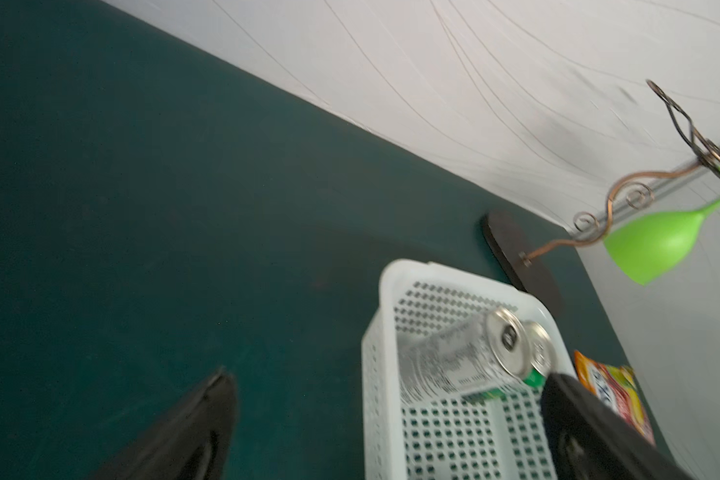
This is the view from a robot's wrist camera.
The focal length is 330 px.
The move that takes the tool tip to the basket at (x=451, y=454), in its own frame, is 2.6 inches right, 11.4 inches down and 5.4 inches forward.
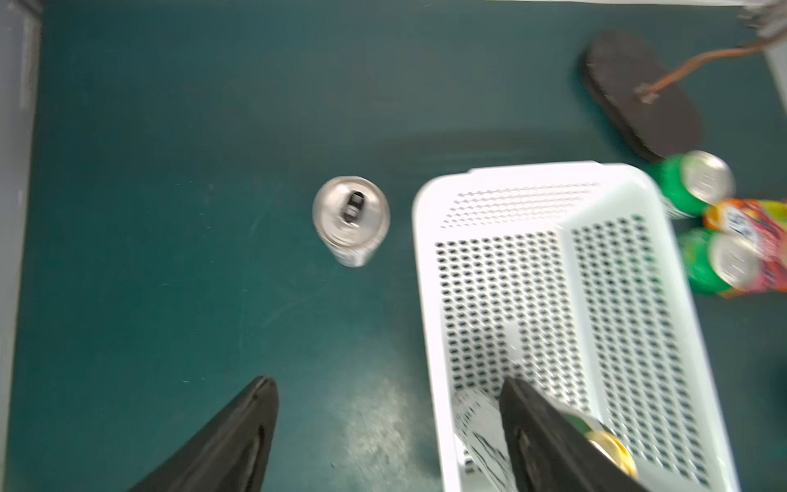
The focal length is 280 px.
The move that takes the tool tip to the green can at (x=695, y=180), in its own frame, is 11.9 inches right, 0.6 inches up and 8.0 inches forward.
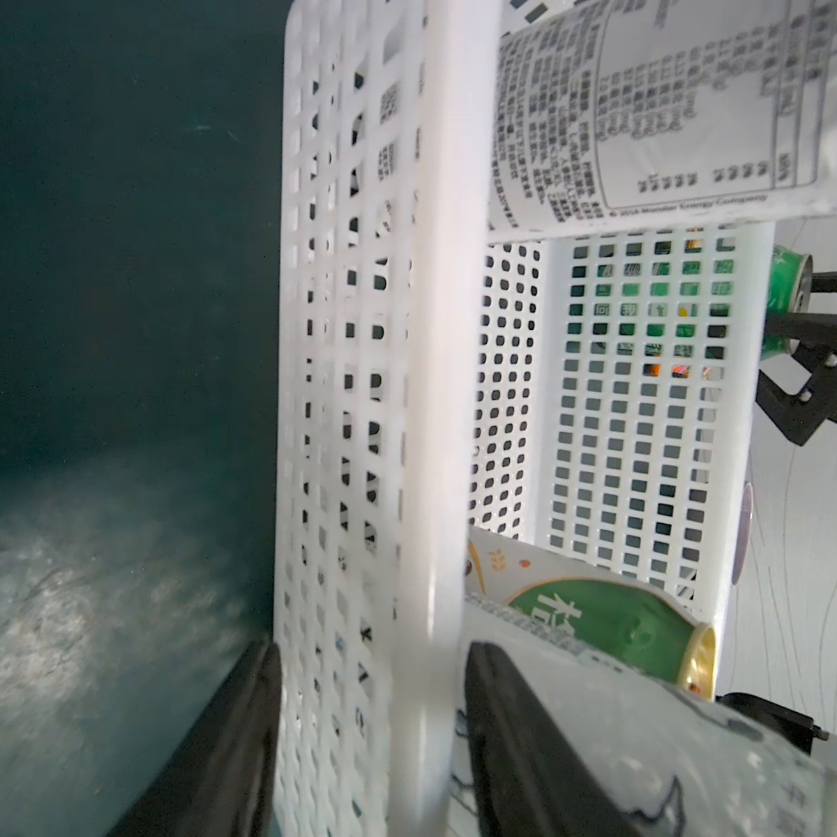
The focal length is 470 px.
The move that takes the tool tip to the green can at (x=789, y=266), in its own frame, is 8.9 inches right, 1.5 inches up and 7.8 inches forward.
